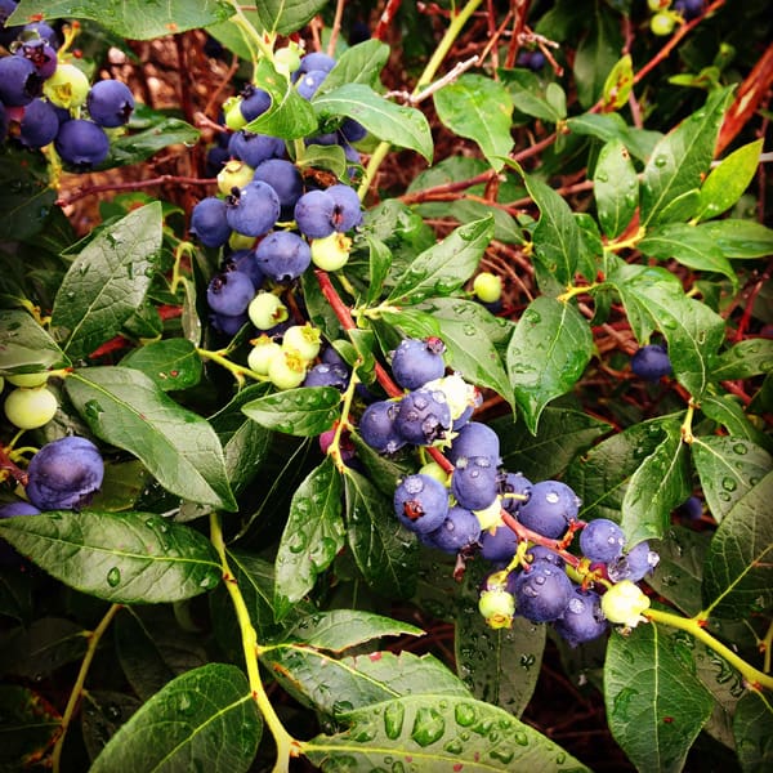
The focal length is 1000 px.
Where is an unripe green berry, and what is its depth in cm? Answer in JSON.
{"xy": [625, 603], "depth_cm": 20.1}
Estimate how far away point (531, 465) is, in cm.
24.1
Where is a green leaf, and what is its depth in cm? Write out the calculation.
Position in the image: (153, 432)
Endpoints: (75, 371), (235, 503)
Apparent size = sqrt((235 - 75)^2 + (503 - 371)^2) = 207 px
Physical size ≈ 4.2 cm
Depth = focal length * physical size / apparent size = 1000 * 4.2 / 207 = 20.3 cm
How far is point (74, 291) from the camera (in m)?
0.21
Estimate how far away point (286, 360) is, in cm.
21.8
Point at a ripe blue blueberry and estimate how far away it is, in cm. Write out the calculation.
Position in the image: (65, 474)
Endpoints: (31, 501), (98, 448)
Apparent size = sqrt((98 - 31)^2 + (501 - 448)^2) = 85 px
Physical size ≈ 1.7 cm
Depth = focal length * physical size / apparent size = 1000 * 1.7 / 85 = 20.0 cm
